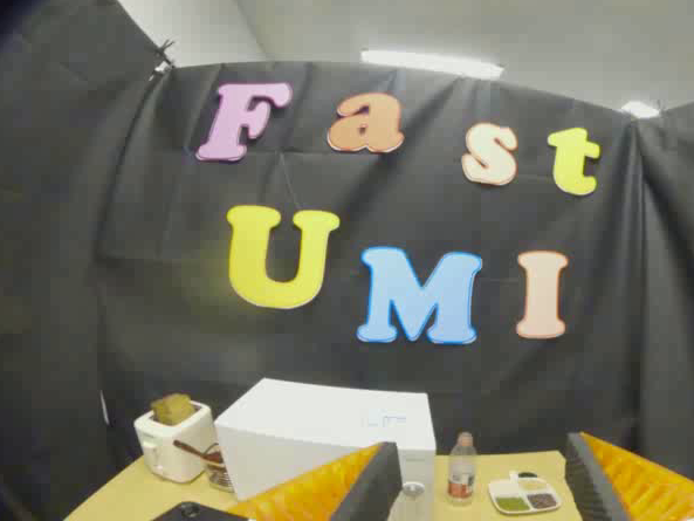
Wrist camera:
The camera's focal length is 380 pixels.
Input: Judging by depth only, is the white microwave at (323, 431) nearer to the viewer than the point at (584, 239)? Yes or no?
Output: yes
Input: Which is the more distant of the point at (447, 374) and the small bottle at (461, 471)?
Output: The point at (447, 374), I'd say.
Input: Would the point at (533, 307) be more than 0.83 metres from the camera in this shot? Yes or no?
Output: yes
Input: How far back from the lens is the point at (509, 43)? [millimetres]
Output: It's roughly 2650 millimetres from the lens.
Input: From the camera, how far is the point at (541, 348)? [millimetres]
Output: It's roughly 1084 millimetres from the lens.
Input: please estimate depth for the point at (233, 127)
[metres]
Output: Somewhere near 1.311 metres.
